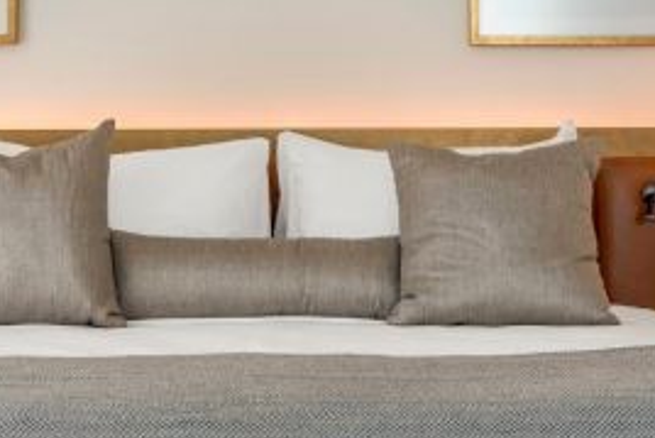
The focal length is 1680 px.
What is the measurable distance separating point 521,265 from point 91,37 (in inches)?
53.9

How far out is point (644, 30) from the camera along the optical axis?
4344 mm

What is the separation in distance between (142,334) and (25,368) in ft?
2.15

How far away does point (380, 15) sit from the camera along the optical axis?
4.34 metres

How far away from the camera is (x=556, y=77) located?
437 cm

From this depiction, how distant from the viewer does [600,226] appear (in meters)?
4.28

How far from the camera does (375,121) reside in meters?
4.35

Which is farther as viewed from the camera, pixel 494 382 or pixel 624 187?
pixel 624 187

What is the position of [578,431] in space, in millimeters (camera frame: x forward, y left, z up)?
(2386, -350, -297)

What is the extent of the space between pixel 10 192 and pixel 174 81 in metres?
0.85

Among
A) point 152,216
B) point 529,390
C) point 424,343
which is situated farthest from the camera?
point 152,216

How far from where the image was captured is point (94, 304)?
3.50 metres

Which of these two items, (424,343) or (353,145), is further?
(353,145)

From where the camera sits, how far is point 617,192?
14.0 feet

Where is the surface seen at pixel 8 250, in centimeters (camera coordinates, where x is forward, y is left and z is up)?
(351, 67, -7)

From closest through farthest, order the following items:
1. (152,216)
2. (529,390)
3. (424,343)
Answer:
(529,390) → (424,343) → (152,216)

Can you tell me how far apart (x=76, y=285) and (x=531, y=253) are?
960 mm

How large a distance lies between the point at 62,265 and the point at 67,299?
0.07 metres

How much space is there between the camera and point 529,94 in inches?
172

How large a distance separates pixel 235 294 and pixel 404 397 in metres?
1.22

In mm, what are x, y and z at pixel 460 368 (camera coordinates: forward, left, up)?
(2682, -210, -235)

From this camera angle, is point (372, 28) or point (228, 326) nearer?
point (228, 326)

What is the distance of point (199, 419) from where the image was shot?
237 centimetres
